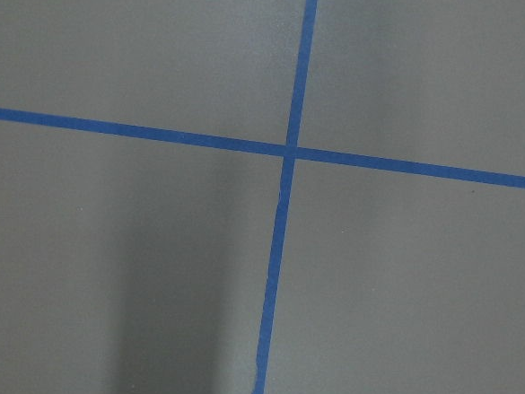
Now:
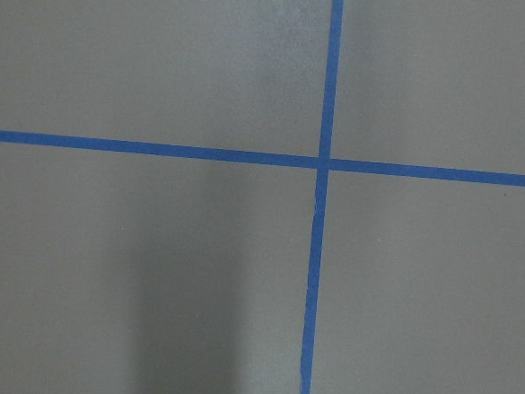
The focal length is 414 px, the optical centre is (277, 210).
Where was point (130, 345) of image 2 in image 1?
[85, 325]
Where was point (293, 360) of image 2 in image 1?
[249, 349]
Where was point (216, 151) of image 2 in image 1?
[182, 133]
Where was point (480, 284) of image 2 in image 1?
[443, 281]
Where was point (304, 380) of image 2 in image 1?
[259, 370]
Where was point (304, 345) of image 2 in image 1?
[261, 335]
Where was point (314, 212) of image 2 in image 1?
[278, 200]
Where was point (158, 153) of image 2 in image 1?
[123, 133]
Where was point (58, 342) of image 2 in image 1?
[13, 319]
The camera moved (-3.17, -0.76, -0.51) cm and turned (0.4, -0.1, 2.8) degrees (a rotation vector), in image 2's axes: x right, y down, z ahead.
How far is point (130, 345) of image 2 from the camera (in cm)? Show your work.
In image 1: (85, 325)
Lens distortion: small
Without the rotation = (85, 325) rotated by (-0.4, 0.1, -2.8) degrees = (91, 337)
Disparity in x = 91 - 130 = -39 px
Pixels from centre = 91 - 277 = -186 px
Depth = (focal length * move right - pixels from centre * move ahead) / disparity = (414 * (-3.17) - (-186) * (-0.51)) / (-39) = (-1312.38 - 94.86) / (-39) = -1407.24 / (-39) = 36.1 cm
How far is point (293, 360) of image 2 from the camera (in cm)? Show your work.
In image 1: (249, 349)
Lens distortion: small
Without the rotation = (249, 349) rotated by (-0.4, 0.1, -2.8) degrees = (257, 353)
Disparity in x = 257 - 293 = -36 px
Pixels from centre = 257 - 277 = -20 px
Depth = (focal length * move right - pixels from centre * move ahead) / disparity = (414 * (-3.17) - (-20) * (-0.51)) / (-36) = (-1312.38 - 10.2) / (-36) = -1322.58 / (-36) = 36.7 cm
